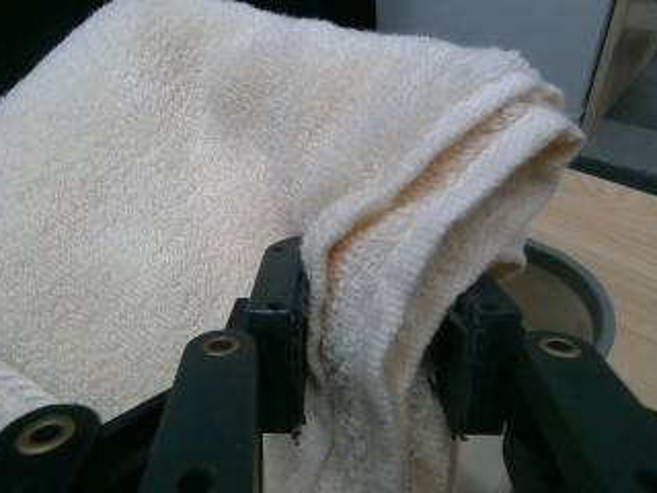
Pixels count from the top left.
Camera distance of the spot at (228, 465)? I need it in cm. That's 4.7 cm.
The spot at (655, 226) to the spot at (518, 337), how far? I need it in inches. They're about 12.3 in apart.
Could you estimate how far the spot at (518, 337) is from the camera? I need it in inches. Estimated at 2.9 in.
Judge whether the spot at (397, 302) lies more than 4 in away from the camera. No.
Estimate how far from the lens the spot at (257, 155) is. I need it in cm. Roughly 10.1 cm.
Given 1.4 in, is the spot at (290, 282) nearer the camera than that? No.
